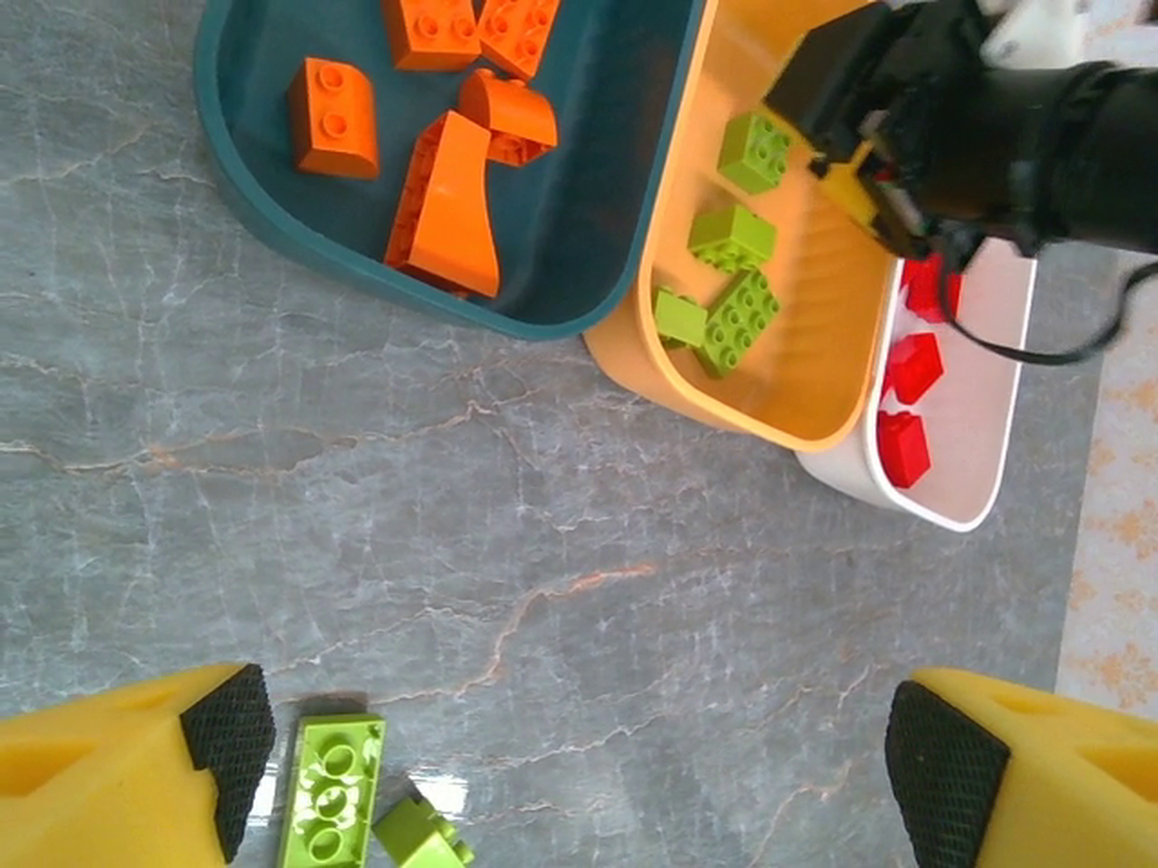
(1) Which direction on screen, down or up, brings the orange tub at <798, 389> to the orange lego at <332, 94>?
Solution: Up.
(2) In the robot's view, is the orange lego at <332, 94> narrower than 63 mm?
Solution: Yes.
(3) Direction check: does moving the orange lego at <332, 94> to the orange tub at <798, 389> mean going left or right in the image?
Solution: Right.
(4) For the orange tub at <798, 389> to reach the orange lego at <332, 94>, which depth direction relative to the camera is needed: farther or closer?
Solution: Closer.
